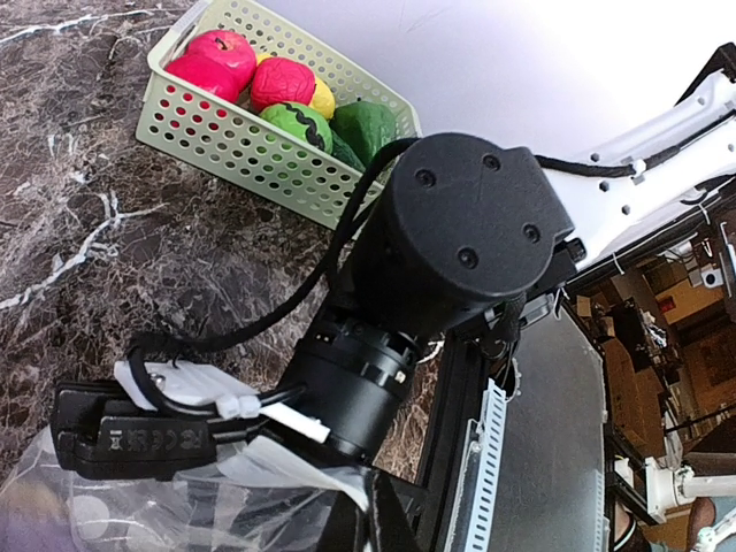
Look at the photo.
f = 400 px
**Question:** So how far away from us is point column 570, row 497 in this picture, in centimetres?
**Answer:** about 47.7cm

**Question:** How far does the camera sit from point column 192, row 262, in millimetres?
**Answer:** about 283mm

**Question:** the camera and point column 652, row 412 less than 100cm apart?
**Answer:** no

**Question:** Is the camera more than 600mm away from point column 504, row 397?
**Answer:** no

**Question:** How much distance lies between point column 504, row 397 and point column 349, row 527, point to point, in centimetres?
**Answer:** about 46.0cm

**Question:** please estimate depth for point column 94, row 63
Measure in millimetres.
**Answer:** about 286mm

